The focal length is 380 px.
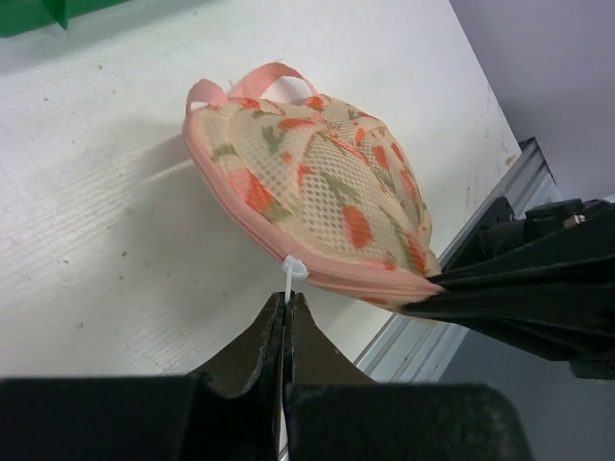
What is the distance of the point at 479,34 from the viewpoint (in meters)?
0.630

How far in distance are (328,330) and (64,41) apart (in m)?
0.292

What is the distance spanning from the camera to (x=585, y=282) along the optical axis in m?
0.134

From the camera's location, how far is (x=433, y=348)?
0.401m

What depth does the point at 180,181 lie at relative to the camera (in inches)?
10.92

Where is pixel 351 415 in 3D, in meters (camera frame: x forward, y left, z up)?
(0.031, -0.003, -0.015)

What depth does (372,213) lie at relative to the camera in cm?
17.5

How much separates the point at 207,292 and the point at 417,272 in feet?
0.526

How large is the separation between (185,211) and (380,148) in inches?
5.76

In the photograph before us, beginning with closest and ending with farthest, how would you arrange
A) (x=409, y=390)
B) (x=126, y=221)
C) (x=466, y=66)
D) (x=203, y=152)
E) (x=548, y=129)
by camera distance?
(x=409, y=390), (x=203, y=152), (x=126, y=221), (x=466, y=66), (x=548, y=129)

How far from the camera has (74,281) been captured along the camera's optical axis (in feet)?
0.744

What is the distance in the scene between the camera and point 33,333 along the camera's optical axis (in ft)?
0.691

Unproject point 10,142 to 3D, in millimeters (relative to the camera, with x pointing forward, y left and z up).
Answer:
(221, 181, 54)

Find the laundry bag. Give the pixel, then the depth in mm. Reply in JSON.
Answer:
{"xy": [327, 192], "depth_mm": 163}

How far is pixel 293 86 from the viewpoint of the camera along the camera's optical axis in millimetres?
360

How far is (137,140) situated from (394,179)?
0.181 metres

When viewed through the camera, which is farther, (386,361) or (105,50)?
(386,361)

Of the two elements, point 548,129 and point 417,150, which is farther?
point 548,129
